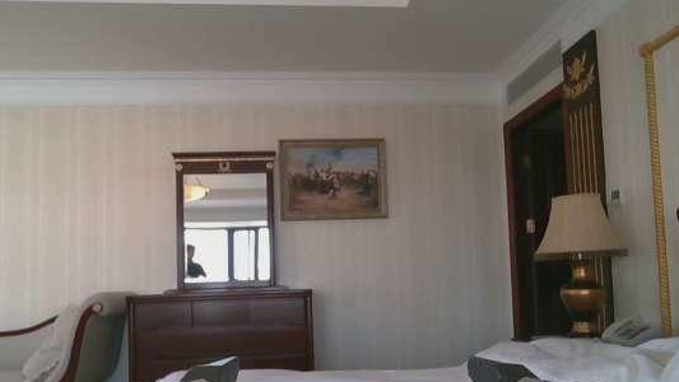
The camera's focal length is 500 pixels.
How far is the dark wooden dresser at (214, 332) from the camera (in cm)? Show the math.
True size ≈ 112.7 cm
Edge pixels: (128, 341), (311, 324)
Apparent size = √((311 - 128)² + (341 - 324)²) = 184 px
Distance = focal length × true size / apparent size = 500 × 112.7 / 184 = 306.2 cm
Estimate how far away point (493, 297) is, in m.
3.802
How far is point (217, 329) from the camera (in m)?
3.122
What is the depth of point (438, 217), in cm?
380.1
